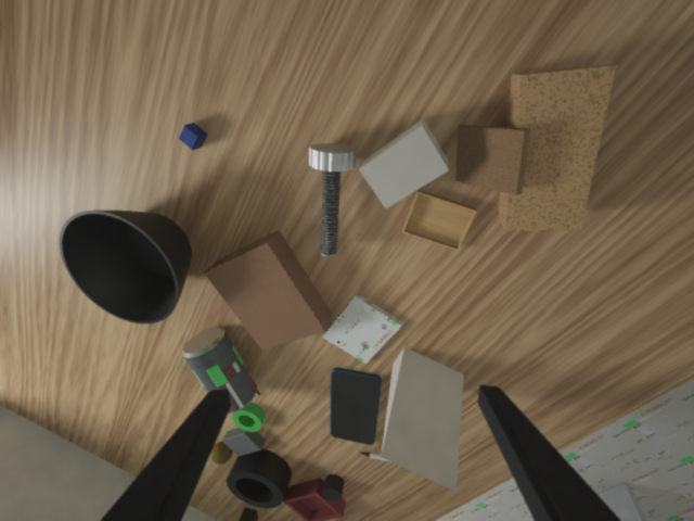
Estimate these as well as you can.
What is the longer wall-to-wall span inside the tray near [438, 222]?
About 2.5 inches.
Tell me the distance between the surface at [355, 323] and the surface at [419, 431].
About 6.0 inches.
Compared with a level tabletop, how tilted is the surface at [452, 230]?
About 0 deg.
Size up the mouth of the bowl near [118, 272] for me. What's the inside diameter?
About 5.9 inches.
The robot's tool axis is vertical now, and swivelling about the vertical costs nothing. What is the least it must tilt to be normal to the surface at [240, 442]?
About 1 deg.
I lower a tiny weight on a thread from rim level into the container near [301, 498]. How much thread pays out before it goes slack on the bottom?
About 0.8 inches.
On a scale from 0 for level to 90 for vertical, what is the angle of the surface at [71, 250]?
About 72 deg.
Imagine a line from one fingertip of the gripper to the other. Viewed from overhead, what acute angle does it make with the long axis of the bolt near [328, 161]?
About 85 deg.
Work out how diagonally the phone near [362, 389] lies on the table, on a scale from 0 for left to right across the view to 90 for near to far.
About 88 deg.
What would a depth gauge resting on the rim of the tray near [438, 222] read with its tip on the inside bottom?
About 0.3 inches.
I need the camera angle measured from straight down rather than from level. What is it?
About 31 deg.
